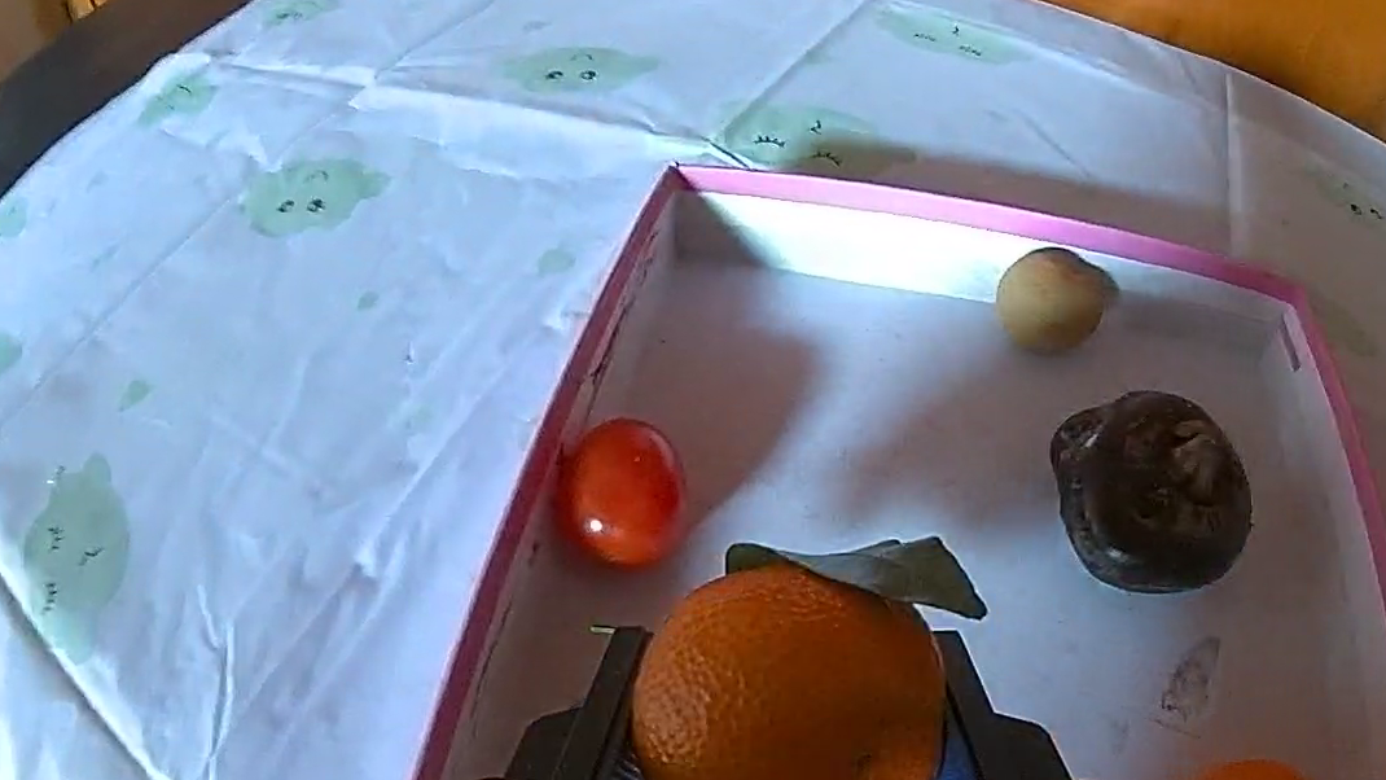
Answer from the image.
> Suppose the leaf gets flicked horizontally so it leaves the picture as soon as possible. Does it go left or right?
Right.
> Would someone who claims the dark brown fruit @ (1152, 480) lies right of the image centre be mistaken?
No.
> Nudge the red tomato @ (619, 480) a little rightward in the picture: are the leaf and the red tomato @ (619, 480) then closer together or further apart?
Closer together.
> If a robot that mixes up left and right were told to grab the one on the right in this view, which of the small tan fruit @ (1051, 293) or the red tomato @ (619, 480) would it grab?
The red tomato.
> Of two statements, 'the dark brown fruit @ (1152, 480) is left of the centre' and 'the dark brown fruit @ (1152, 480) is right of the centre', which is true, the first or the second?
The second.
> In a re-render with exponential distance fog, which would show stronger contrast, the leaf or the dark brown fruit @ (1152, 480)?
The leaf.
